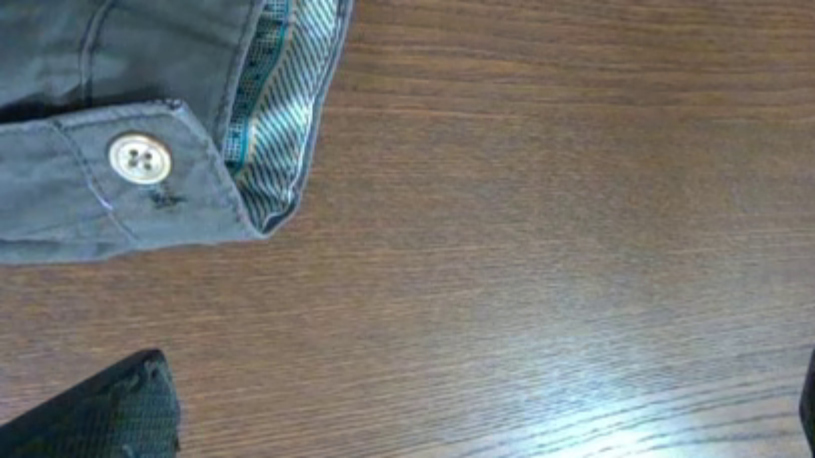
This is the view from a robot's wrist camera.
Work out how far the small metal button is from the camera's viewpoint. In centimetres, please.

17cm

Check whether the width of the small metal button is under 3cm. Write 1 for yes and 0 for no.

1

